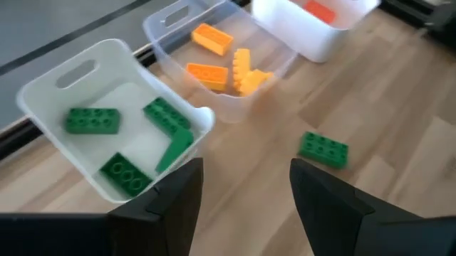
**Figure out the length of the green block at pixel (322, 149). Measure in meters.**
Approximately 0.066 m

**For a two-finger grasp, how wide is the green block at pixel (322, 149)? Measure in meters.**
Approximately 0.037 m

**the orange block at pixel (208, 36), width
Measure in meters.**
Approximately 0.039 m

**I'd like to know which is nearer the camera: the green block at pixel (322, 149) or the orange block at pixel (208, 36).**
The green block

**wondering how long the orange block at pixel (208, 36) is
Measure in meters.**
Approximately 0.068 m

